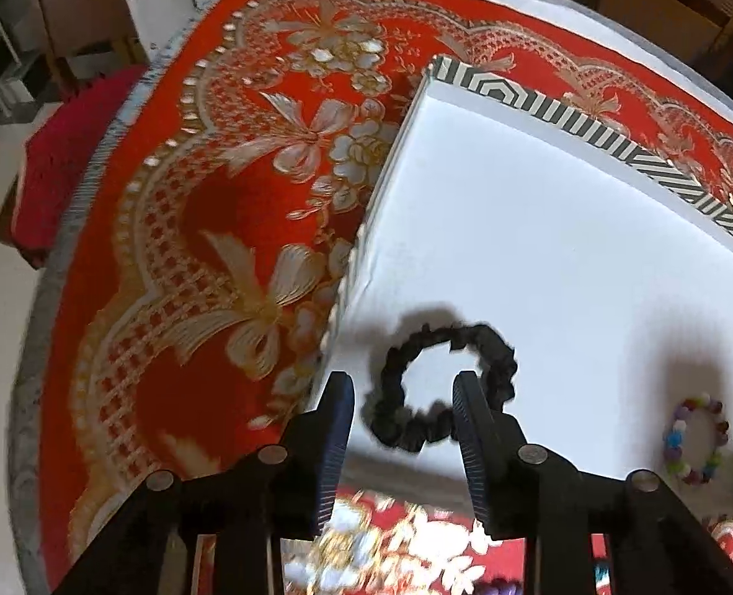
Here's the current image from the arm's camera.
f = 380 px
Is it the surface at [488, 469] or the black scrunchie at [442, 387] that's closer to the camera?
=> The surface at [488, 469].
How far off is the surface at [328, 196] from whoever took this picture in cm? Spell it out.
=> Twenty centimetres.
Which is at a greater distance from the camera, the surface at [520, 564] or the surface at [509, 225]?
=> The surface at [509, 225].
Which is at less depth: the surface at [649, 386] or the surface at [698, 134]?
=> The surface at [649, 386].
